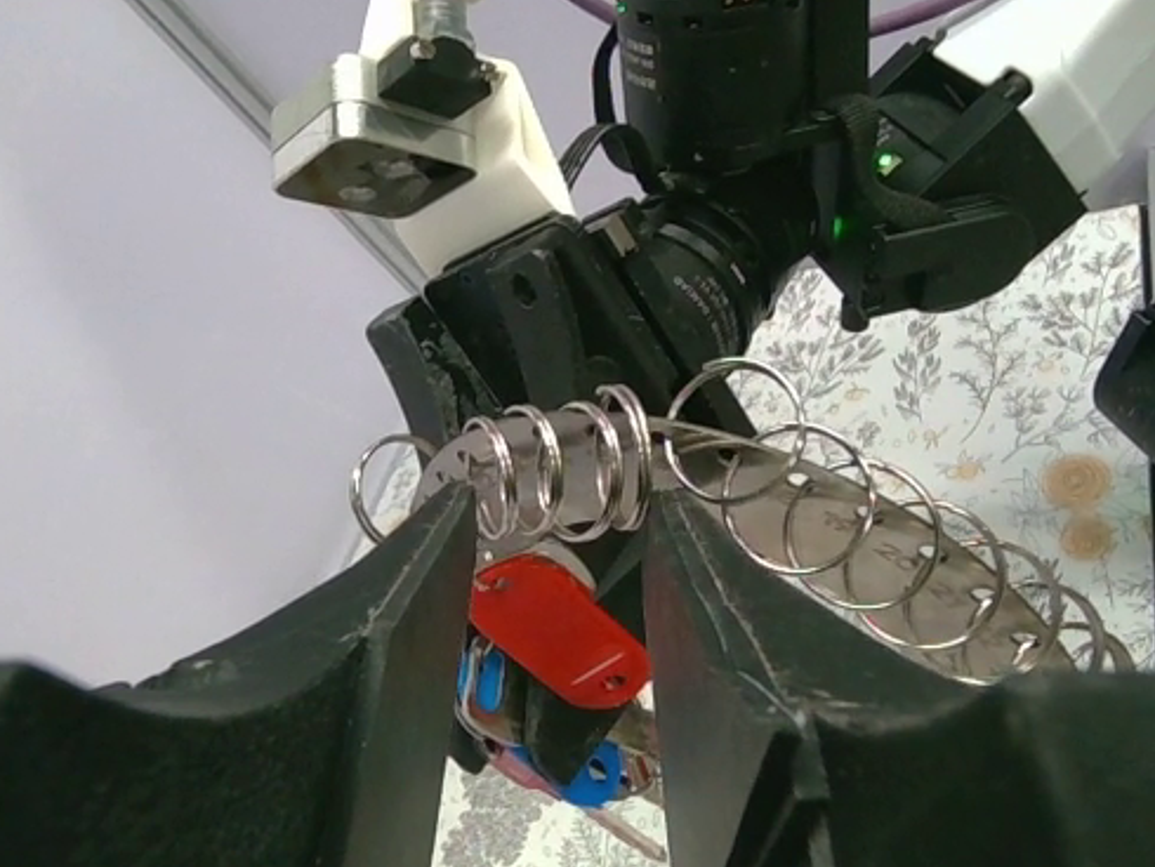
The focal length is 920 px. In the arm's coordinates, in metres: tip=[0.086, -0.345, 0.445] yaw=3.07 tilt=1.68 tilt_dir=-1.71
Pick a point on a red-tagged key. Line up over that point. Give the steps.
Red-tagged key: pixel (531, 604)
Going straight down, the gripper lands at: (579, 533)
Error right in the picture ≈ -0.027 m
Error up in the picture ≈ 0.010 m (as if seen from straight overhead; perspective puts the point's pixel below the landing spot)
Picture right, in the arm's axes = (cos(yaw), sin(yaw)) = (cos(3.07), sin(3.07)) = (-0.997, 0.072)
Picture up, in the arm's axes = (-sin(yaw), cos(yaw)) = (-0.072, -0.997)
Move = error right * picture right + error up * picture up = -0.027 * (-0.997, 0.072) + 0.010 * (-0.072, -0.997) = (0.026, -0.012) m
New position = tip + move = (0.086, -0.345) + (0.026, -0.012) = (0.112, -0.357) m
Length of the move = sqrt(0.026^2 + (-0.012)^2) = 0.029 m
Lined up before the move (within 0.02 m)? 0.029 >= 0.02, so no
